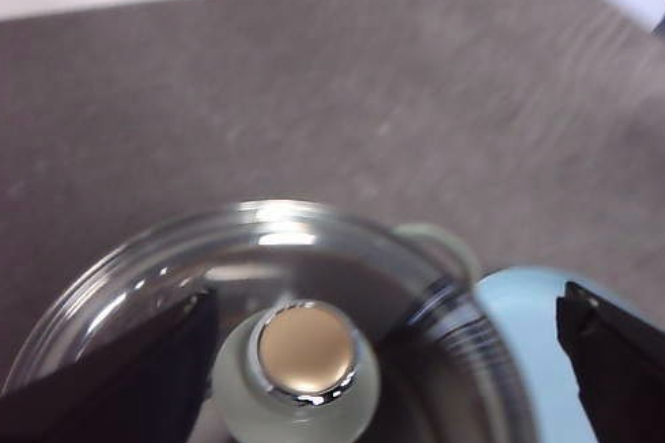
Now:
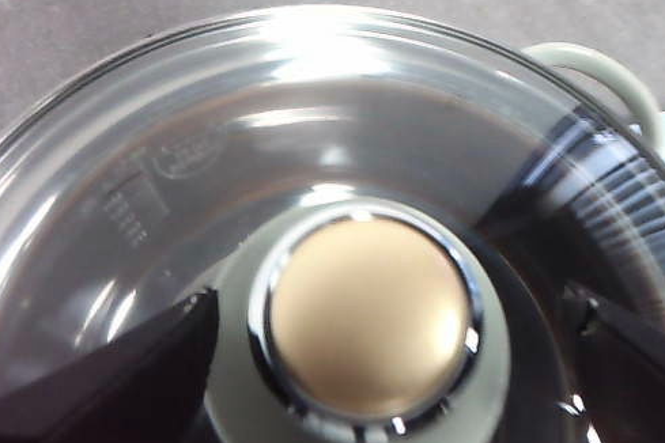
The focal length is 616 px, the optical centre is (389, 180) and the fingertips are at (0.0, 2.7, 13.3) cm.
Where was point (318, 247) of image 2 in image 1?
[284, 319]
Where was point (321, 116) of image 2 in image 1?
[272, 269]
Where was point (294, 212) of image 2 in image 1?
[268, 309]
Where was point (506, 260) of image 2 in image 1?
[393, 373]
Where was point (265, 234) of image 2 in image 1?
[252, 319]
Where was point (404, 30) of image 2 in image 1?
[323, 218]
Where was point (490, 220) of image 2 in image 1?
[383, 346]
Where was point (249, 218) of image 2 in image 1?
[231, 329]
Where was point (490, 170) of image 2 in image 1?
[382, 309]
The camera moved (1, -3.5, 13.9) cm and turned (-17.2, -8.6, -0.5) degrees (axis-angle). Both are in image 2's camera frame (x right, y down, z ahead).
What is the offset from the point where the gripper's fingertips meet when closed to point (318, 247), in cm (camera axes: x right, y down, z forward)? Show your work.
Match in image 1: (284, 319)
Lens distortion: small
With the camera's turn undone = (284, 319) rotated by (17.2, 8.6, 0.5) degrees = (379, 130)
Disparity in y = 130 − 247 = -117 px
Pixels from centre = 130 − 180 = -50 px
Depth = (focal length × move down − pixels from centre × move ahead) / disparity = (616 × (-3.5) − (-50) × 13.9) / (-117) = (-2156 − (-695)) / (-117) = -1461 / (-117) = 12.5 cm
Right of the camera = (x − centre x) × depth / focal length = (318 − 389) × 12.5 / 616 = -1.4 cm
Down from the camera = (y − centre y) × depth / focal length = (247 − 180) × 12.5 / 616 = 1.4 cm
From the fingertips = (right, down, depth) − fingertips = (-1.4, 1.4, 12.5) − (0.0, 2.7, 13.3) = (-1.4, -1.3, -0.8) cm
Would the fingertips close on that exact spot? maybe
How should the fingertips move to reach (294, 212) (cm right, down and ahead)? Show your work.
Match in image 1: (268, 309)
Lens distortion: small
With the camera's turn undone = (268, 309) rotated by (17.2, 8.6, 0.5) degrees = (364, 120)
Disparity in y = 120 − 212 = -92 px
Pixels from centre = 120 − 180 = -60 px
Depth = (focal length × move down − pixels from centre × move ahead) / disparity = (616 × (-3.5) − (-60) × 13.9) / (-92) = (-2156 − (-834)) / (-92) = -1322 / (-92) = 14.4 cm
Right of the camera = (x − centre x) × depth / focal length = (294 − 389) × 14.4 / 616 = -2.2 cm
Down from the camera = (y − centre y) × depth / focal length = (212 − 180) × 14.4 / 616 = 0.7 cm
From the fingertips = (right, down, depth) − fingertips = (-2.2, 0.7, 14.4) − (0.0, 2.7, 13.3) = (-2.2, -2.0, 1.1) cm
Would the fingertips close on that exact spot? no
